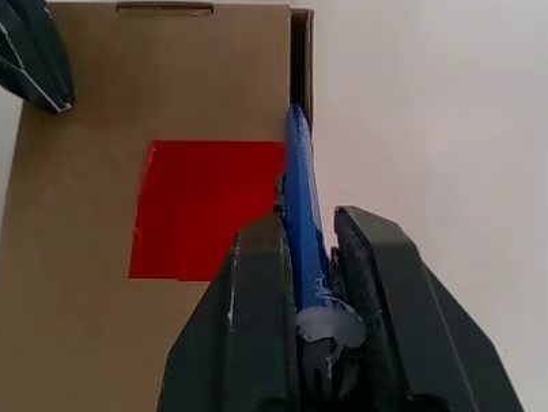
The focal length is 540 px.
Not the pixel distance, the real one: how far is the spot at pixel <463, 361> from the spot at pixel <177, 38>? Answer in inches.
5.3 inches
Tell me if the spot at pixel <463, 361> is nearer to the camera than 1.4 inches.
no
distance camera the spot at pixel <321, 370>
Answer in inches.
2.6 inches
